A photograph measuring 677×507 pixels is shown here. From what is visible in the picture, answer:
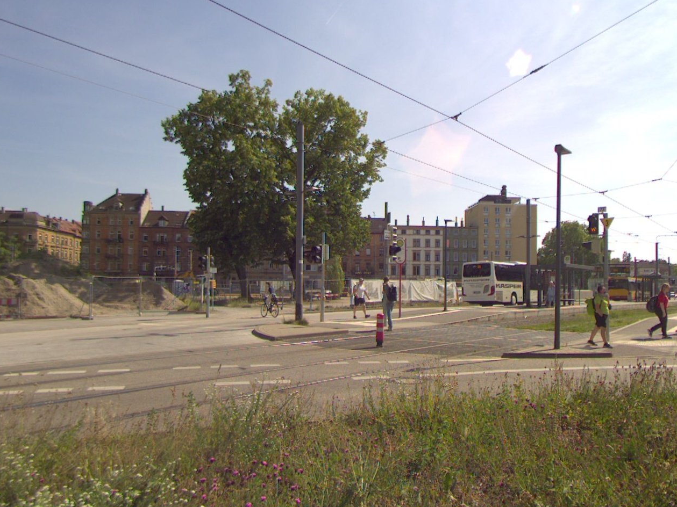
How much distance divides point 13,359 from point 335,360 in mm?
6141

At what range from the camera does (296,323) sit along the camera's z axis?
1765 cm

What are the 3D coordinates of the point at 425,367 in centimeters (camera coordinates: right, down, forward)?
(157, 197, 941)

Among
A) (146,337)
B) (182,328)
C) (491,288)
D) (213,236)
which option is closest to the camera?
(146,337)

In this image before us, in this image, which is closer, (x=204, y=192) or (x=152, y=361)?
(x=152, y=361)

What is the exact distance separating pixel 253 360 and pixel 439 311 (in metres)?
15.8

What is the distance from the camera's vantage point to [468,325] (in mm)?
19237

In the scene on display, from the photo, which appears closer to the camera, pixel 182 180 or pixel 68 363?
pixel 68 363

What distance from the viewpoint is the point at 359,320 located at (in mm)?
20086

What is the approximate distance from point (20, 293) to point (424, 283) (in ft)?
90.8

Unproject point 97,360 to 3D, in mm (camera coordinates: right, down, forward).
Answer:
(-4592, 1967, 10210)

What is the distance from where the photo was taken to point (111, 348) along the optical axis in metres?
11.9

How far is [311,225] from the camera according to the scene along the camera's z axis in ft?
162

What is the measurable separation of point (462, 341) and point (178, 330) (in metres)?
8.93

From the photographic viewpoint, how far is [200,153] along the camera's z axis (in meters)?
49.4

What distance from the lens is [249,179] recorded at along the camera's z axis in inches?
1793

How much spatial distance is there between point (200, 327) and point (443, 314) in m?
10.6

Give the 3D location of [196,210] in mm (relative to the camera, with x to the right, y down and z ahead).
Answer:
(-13240, -3809, 50079)

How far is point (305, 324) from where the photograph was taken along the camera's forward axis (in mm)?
17235

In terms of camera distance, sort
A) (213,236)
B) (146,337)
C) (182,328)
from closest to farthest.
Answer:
(146,337) → (182,328) → (213,236)

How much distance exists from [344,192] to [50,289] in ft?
88.0

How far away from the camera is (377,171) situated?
58.5 metres

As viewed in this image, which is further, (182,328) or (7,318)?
(7,318)
